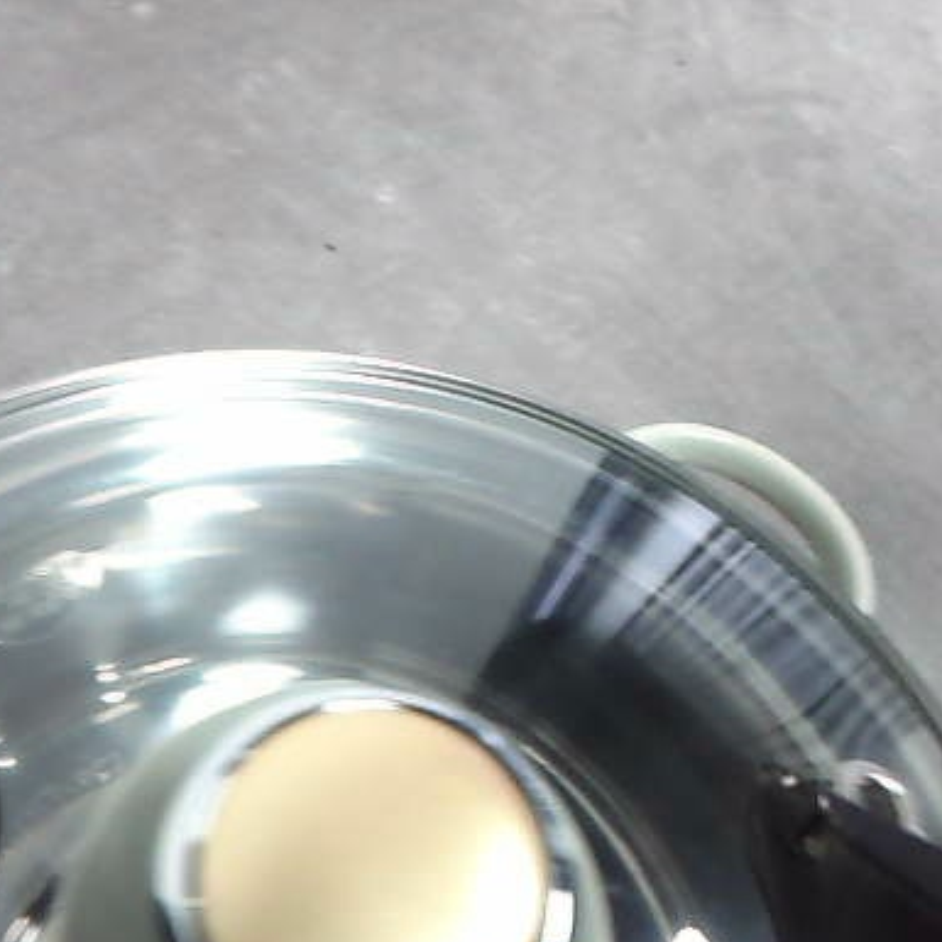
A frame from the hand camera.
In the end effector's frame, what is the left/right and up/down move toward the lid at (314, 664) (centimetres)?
You'd move 1.4cm left and 3.2cm down.
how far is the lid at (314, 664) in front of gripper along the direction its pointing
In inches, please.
It's 4.3in.
